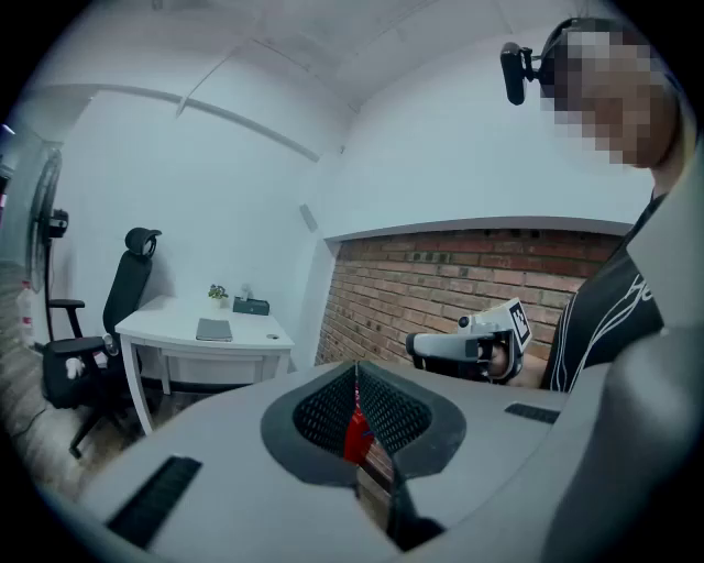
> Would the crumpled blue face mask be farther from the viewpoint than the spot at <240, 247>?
not visible
